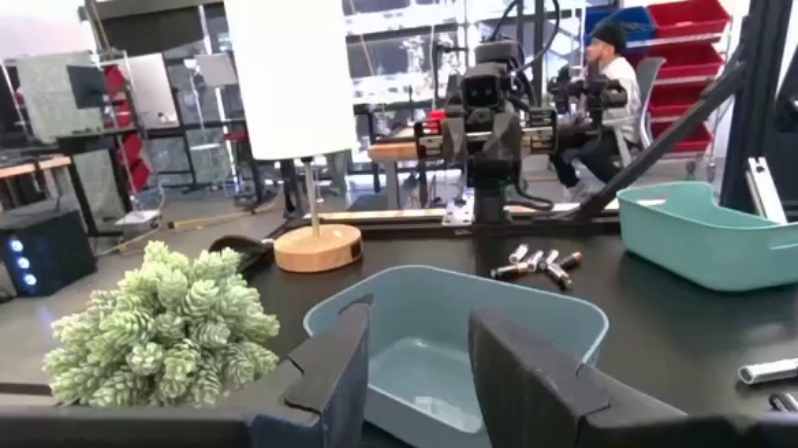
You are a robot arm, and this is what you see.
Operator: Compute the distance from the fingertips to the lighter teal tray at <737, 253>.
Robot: 0.439 m
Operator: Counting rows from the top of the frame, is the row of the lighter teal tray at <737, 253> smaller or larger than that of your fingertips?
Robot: smaller
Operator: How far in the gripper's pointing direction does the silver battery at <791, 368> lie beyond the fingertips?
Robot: 0.168 m
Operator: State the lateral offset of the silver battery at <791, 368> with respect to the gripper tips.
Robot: 0.280 m to the right
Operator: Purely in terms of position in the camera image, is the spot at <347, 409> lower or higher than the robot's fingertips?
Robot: lower
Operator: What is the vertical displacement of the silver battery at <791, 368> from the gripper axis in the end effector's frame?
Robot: 0.129 m down
